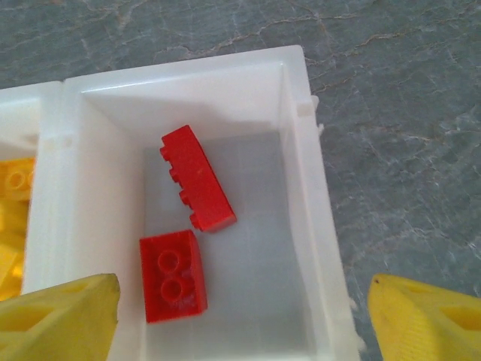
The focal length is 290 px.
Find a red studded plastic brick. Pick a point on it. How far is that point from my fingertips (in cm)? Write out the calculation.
Where the fingertips would meet: at (244, 288), depth ≈ 9.3 cm
Red studded plastic brick: at (173, 274), depth ≈ 17.4 cm
Forward = object depth − fingertip depth = 17.4 − 9.3 = 8.1 cm
Right of the fingertips ≈ -4.2 cm
Down from the fingertips ≈ 2.2 cm
Straight-line distance = √(forward² + right² + down²) = √(8.1² + (-4.2)² + 2.2²) = 9.4 cm
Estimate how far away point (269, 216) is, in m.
0.20
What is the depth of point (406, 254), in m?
0.18
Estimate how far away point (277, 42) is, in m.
0.23
